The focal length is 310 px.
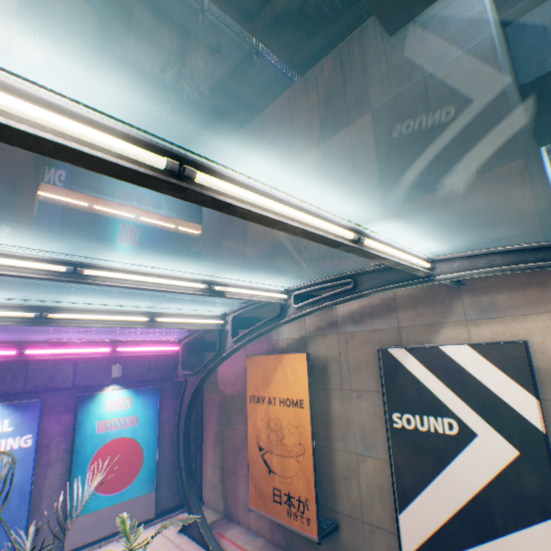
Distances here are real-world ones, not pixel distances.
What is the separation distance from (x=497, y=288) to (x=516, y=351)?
4.88 feet

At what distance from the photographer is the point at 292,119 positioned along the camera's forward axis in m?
11.4

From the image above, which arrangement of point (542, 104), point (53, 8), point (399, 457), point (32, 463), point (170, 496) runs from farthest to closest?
point (170, 496) → point (542, 104) → point (32, 463) → point (53, 8) → point (399, 457)

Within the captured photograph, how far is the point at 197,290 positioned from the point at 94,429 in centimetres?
752

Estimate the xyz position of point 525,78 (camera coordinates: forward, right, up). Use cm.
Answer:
(921, 752, 589)

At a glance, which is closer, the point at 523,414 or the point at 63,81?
the point at 523,414

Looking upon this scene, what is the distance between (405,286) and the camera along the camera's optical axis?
19.1 ft

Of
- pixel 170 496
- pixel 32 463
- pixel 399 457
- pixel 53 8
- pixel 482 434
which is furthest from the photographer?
pixel 170 496

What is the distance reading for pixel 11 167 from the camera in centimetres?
1263

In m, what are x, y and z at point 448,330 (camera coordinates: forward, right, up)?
(6.50, 3.72, -1.20)

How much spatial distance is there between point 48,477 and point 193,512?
441 cm

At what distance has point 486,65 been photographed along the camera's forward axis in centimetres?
669

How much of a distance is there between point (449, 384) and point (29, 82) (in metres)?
12.9

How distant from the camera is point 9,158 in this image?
12097mm

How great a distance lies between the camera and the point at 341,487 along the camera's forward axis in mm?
7865

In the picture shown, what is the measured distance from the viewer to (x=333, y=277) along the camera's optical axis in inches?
275

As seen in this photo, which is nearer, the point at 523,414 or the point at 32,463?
the point at 523,414

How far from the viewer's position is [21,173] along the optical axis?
13014mm

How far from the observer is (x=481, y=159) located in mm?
6494

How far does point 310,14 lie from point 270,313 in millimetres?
9376

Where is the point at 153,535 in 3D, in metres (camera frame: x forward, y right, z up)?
(5.53, -2.13, -4.59)

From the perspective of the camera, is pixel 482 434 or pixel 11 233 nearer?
pixel 482 434

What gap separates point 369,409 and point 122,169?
7596mm
